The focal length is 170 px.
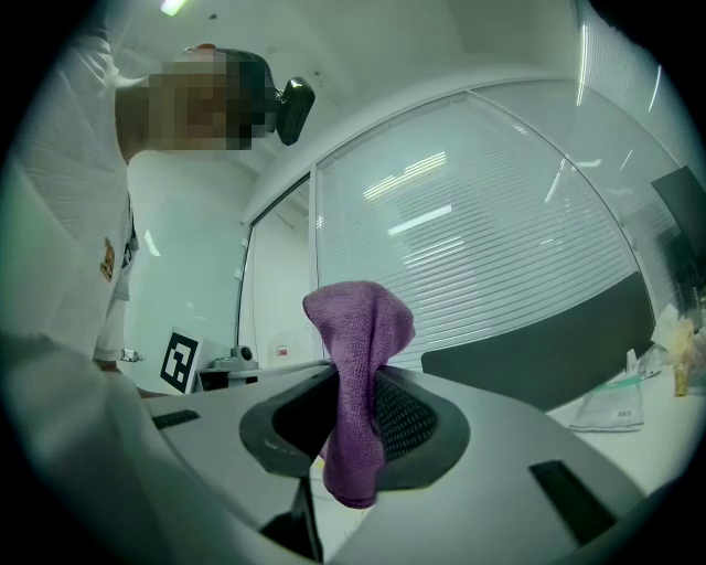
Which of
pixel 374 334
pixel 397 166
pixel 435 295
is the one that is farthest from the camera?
pixel 397 166

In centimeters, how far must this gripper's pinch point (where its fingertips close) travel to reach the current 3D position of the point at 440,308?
47.8

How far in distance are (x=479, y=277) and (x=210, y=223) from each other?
1925 mm

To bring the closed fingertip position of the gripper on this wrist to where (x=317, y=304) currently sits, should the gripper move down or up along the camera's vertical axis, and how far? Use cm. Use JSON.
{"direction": "up", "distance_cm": 3.7}

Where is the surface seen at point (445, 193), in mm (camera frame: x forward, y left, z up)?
(586, -367, 361)

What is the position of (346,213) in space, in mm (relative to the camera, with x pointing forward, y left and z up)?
(835, 43, 359)

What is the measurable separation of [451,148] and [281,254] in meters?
1.809

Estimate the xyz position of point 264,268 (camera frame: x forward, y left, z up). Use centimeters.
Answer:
(170.4, 100.3, 14.7)

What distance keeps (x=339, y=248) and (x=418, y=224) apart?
0.374m

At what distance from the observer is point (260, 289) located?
5.374 feet

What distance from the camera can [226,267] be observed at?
1.216 meters

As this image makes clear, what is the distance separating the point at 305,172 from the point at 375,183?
737mm

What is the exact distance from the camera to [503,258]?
1.389 ft

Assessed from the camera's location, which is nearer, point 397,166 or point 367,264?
point 367,264

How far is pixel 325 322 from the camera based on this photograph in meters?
0.109

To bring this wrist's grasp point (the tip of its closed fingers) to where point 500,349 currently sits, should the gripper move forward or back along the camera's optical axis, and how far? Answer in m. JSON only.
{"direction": "forward", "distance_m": 0.217}

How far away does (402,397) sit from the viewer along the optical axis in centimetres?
7.0

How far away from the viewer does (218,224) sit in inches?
49.33

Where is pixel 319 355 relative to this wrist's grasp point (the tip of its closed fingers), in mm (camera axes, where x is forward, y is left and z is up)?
(525, 137, -245)

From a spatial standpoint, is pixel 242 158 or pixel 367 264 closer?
pixel 367 264

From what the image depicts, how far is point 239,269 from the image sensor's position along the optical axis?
1311mm

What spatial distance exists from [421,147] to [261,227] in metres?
1.770

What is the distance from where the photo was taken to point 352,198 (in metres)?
0.851

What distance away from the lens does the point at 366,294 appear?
0.347 feet

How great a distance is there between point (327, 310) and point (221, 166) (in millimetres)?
2470

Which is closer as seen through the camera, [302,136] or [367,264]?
[367,264]

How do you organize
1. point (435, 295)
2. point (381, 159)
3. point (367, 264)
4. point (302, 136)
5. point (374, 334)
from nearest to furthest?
point (374, 334) → point (435, 295) → point (367, 264) → point (381, 159) → point (302, 136)
